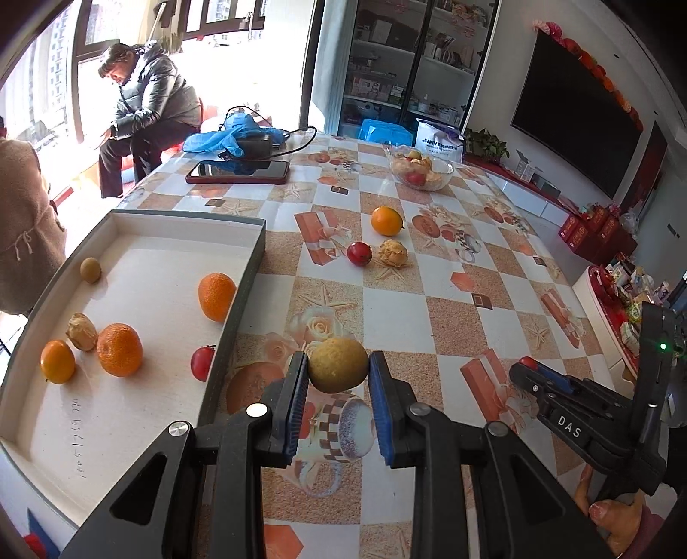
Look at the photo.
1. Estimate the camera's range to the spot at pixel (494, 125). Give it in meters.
The depth is 1.551 m.
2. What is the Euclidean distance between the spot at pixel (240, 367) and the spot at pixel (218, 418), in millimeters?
That's roughly 42 mm.
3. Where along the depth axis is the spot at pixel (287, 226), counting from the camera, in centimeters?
Close to 28.8 cm.
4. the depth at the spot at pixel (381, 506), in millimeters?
Maybe 125 mm.
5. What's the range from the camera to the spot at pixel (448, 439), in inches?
2.4 in or so.
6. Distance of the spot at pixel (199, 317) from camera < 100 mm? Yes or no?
No
